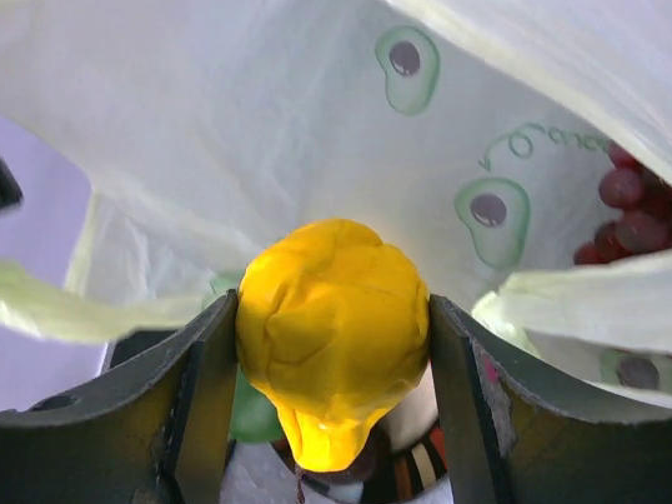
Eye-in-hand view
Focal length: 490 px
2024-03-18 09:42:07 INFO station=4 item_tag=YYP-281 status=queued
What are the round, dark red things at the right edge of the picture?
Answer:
They look like grapes
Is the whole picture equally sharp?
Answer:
No, it is rather soft overall, and some edges close to the camera are blurry.
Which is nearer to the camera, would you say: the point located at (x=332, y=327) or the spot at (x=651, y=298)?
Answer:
the point located at (x=332, y=327)
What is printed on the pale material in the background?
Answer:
Green avocado-like shapes with dark centres
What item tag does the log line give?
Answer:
YYP-281
